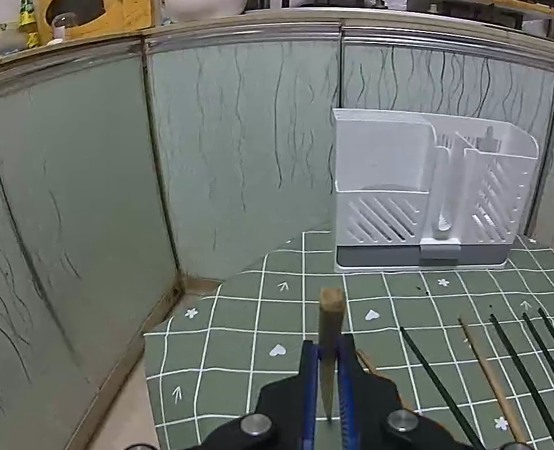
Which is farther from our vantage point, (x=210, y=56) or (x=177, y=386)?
(x=210, y=56)

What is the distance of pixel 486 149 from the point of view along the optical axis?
0.433 m

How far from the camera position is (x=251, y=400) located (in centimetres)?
29.4

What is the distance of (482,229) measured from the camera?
16.03 inches

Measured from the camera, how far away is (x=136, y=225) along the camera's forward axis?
86.5 centimetres

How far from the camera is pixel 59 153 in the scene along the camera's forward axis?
1.944ft

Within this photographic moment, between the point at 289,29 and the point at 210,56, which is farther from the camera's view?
the point at 210,56

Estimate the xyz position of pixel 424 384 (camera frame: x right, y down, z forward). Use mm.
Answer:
(130, 141, 292)

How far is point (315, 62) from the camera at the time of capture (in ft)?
2.292

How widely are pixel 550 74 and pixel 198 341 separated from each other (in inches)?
30.59

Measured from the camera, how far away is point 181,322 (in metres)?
0.381

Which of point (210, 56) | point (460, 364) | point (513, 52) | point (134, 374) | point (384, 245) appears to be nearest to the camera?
point (460, 364)

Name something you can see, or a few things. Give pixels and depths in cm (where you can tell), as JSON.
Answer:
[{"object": "green checked tablecloth", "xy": [233, 345], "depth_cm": 34.8}, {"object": "white slotted utensil holder", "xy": [422, 194], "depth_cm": 39.1}, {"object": "wooden chopstick", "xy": [329, 321]}]

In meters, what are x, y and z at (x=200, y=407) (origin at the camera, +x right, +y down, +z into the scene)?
(-0.070, 0.154, 0.289)

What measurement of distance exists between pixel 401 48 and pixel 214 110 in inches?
16.47

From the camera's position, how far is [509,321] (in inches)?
13.65

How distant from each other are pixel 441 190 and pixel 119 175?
2.182ft
